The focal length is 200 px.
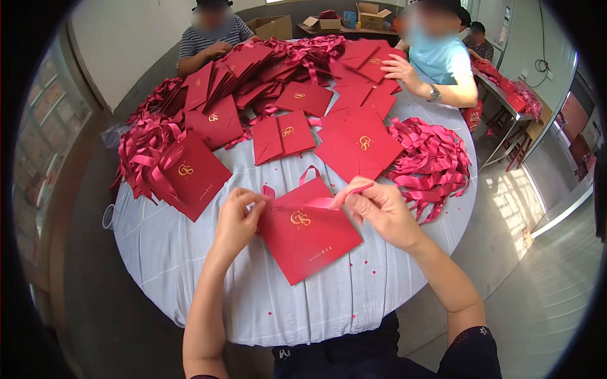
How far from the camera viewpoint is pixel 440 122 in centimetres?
47.5

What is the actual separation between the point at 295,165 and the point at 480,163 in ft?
5.442

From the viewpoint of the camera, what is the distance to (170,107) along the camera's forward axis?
0.525 metres

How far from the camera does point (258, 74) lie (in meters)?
0.542

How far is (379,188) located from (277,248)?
0.187 metres

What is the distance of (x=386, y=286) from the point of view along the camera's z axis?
279 millimetres

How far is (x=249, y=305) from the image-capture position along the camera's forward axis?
0.275 metres

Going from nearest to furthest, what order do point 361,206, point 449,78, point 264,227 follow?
point 361,206 → point 264,227 → point 449,78

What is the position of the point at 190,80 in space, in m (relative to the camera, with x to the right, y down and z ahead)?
(-0.413, -0.381, 0.488)

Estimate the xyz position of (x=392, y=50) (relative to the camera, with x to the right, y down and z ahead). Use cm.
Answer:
(25.0, -44.0, 44.6)

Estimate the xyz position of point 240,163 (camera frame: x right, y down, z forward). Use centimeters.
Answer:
(-16.5, -6.6, 42.9)

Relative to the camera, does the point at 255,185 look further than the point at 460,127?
No

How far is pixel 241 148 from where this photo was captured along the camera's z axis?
1.497 ft

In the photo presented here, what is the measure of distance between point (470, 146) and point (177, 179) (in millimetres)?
763

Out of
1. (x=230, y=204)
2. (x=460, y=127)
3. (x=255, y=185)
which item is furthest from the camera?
(x=460, y=127)

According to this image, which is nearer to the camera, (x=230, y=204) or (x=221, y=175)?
(x=230, y=204)

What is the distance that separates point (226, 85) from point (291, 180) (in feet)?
1.109

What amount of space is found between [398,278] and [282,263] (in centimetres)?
19.8

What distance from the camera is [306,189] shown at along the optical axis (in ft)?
1.136

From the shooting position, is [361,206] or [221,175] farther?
[221,175]

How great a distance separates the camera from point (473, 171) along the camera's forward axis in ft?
1.251

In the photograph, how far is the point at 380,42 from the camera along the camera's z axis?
45.5 centimetres

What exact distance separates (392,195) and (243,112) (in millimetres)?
496
